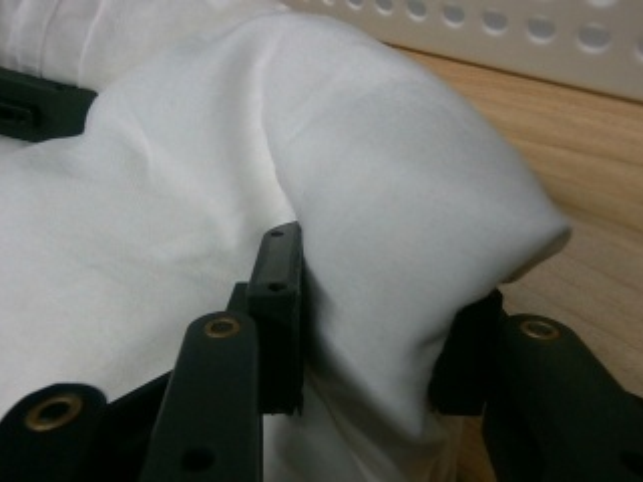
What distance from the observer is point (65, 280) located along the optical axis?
0.366 feet

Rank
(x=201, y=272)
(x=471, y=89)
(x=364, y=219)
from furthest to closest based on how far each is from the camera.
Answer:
(x=471, y=89) → (x=201, y=272) → (x=364, y=219)

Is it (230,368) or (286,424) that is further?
(286,424)

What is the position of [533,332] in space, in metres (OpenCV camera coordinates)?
(0.035, 0.015, 0.072)

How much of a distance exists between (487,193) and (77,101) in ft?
0.47

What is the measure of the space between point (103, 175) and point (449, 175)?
106 millimetres

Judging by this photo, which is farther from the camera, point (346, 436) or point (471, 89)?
point (471, 89)

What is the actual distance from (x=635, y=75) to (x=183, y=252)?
13.6cm

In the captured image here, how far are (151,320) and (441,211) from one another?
0.239 feet

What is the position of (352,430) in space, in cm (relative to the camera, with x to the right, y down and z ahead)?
(0.6, 3.7, 8.6)

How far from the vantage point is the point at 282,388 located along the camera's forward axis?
0.08 meters

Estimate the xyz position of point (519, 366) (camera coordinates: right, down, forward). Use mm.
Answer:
(28, 18, 63)

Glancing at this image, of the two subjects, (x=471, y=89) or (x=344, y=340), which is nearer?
(x=344, y=340)

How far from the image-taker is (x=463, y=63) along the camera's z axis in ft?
0.55

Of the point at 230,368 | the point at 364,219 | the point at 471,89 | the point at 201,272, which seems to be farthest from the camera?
the point at 471,89

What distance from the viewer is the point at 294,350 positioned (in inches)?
3.01

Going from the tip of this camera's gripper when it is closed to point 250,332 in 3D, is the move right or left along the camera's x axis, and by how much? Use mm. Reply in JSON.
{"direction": "left", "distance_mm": 17}

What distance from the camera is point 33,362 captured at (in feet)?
0.33

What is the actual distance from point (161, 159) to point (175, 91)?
0.83 inches

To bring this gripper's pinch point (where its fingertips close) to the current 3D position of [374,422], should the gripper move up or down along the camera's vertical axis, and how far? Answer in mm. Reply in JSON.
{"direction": "down", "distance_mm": 28}

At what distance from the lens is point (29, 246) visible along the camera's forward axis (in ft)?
0.40

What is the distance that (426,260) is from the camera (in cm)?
7.5

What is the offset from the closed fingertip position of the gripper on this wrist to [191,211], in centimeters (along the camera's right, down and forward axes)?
(-4.2, -1.4, 0.7)

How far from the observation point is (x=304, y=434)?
0.09m

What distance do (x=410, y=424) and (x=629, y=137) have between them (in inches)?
4.35

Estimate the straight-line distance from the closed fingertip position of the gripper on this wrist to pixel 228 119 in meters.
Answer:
0.05

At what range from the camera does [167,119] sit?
129 millimetres
